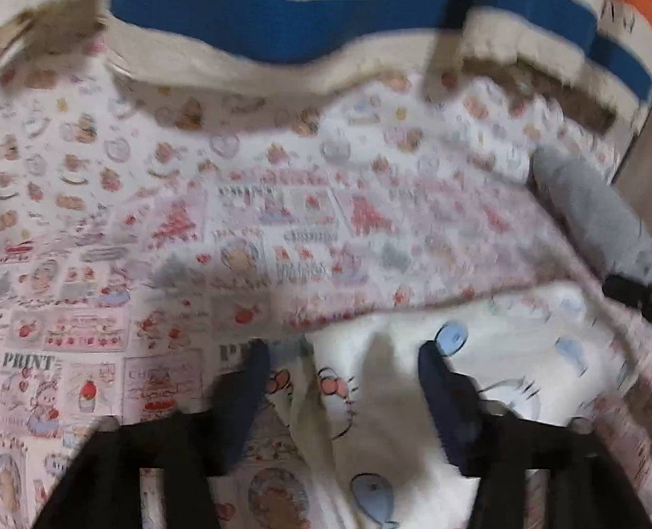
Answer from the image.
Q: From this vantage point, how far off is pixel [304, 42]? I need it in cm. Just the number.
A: 18.2
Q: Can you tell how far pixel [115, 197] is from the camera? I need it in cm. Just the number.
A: 30.6
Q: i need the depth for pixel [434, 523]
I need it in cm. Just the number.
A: 9.0
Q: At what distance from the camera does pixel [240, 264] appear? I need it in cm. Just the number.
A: 21.6
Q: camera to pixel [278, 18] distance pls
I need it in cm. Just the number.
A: 16.5
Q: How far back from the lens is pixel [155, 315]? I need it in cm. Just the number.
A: 17.8
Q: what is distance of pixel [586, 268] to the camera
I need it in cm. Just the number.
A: 31.0
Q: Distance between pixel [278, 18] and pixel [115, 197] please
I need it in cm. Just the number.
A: 27.4
